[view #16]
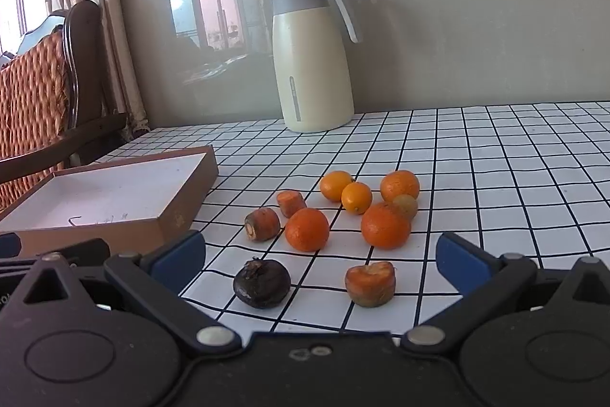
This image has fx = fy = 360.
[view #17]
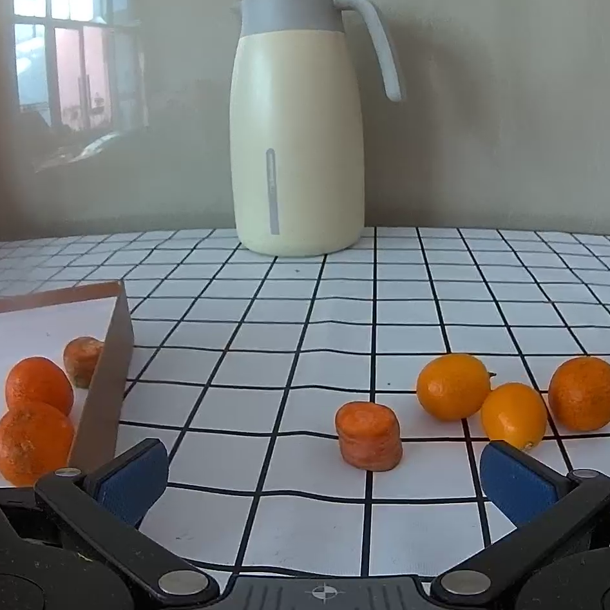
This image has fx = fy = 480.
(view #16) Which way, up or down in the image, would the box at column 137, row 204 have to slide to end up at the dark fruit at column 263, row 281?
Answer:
down
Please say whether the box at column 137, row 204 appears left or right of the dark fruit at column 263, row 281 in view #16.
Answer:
left
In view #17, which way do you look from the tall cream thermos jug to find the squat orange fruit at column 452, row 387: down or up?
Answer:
down
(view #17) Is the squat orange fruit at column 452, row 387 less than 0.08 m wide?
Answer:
yep
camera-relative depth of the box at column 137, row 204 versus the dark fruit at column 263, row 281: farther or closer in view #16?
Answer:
farther
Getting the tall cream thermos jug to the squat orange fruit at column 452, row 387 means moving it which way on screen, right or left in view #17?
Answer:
right
